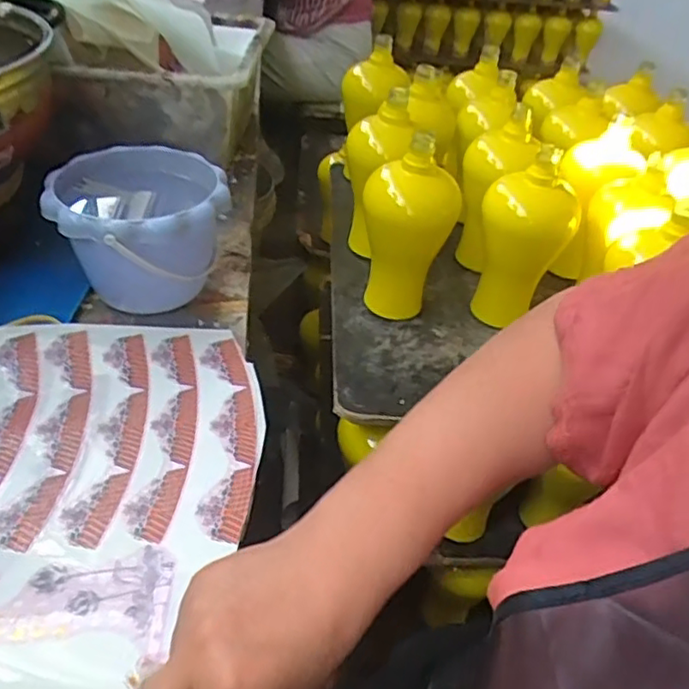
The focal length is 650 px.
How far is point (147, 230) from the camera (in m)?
0.544
